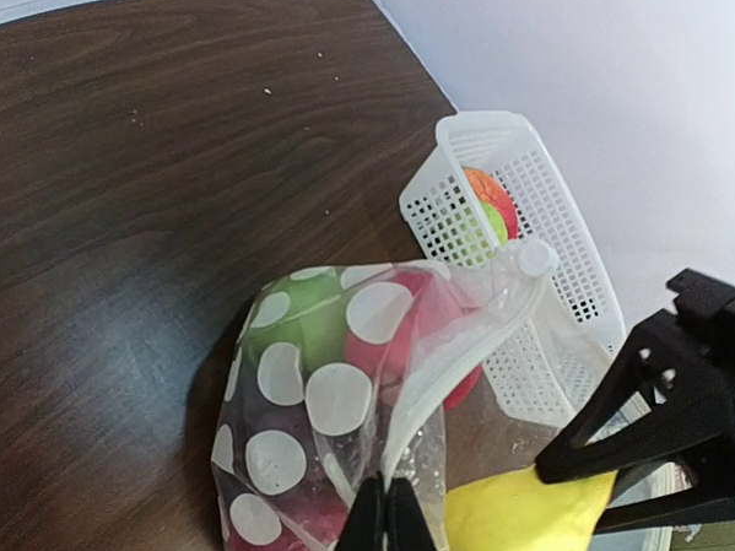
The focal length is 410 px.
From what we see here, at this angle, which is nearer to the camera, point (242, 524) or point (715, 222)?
point (242, 524)

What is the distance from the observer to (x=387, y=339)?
19.2 centimetres

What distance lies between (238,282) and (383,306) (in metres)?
0.13

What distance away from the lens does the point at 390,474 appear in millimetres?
88

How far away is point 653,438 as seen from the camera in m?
0.11

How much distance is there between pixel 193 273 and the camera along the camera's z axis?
0.27m

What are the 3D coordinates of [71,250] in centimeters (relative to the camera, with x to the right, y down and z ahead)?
(-18.9, -1.6, 21.8)

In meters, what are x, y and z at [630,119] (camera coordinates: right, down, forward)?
(0.382, -0.230, 0.491)

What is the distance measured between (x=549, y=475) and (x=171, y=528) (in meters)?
0.22

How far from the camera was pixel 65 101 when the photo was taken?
9.24 inches

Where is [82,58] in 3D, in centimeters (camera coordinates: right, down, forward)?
(-23.3, -17.7, 25.0)

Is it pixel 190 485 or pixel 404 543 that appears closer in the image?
pixel 404 543

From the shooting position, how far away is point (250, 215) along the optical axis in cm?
31.4

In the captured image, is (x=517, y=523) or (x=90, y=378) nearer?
(x=517, y=523)

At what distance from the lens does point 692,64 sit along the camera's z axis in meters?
0.40

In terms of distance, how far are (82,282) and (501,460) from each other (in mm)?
425

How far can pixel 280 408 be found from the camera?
189mm

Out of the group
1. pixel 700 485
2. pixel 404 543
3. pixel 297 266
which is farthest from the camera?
pixel 297 266

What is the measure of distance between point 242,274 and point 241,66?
0.695 feet

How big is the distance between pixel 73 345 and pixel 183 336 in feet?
0.24

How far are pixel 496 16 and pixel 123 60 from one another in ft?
1.71

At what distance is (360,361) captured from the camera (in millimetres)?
186

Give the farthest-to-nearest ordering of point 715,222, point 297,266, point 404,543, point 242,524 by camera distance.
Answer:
point 715,222
point 297,266
point 242,524
point 404,543
